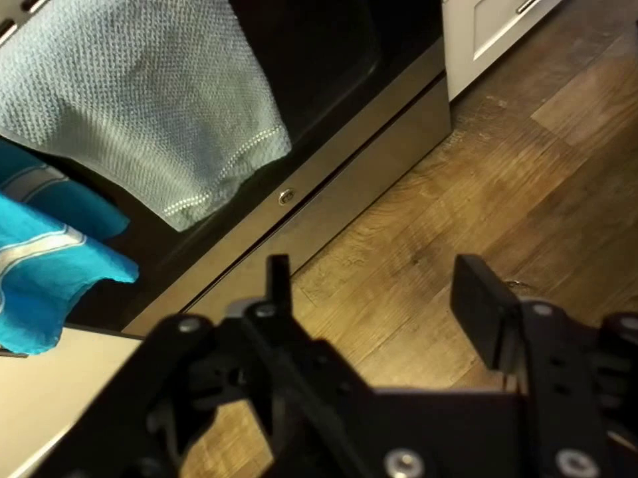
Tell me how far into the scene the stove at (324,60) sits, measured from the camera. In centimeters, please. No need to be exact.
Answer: 69
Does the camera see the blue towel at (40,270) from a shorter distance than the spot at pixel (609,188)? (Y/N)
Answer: Y
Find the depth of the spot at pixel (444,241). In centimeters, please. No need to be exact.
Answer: 109
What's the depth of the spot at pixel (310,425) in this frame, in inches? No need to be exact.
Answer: 3
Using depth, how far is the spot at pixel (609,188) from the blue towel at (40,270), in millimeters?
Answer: 1021
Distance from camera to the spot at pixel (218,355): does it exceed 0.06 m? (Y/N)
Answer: Y
